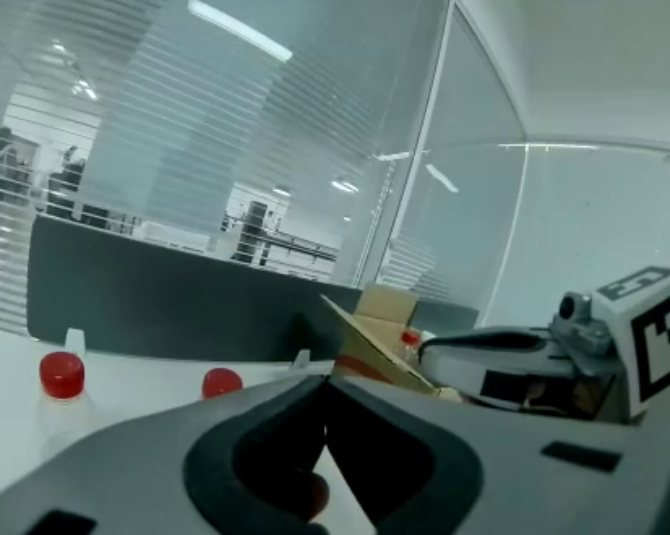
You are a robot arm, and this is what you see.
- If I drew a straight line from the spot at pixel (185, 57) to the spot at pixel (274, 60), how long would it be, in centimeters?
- 20.8 centimeters
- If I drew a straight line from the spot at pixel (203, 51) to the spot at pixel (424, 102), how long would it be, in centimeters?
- 74.2 centimeters
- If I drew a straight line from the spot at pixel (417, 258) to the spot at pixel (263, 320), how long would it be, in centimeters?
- 63.5 centimeters
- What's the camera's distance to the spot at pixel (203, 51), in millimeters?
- 369 millimeters
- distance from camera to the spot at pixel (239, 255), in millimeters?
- 568 millimeters
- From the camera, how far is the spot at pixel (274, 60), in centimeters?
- 46.2 centimeters
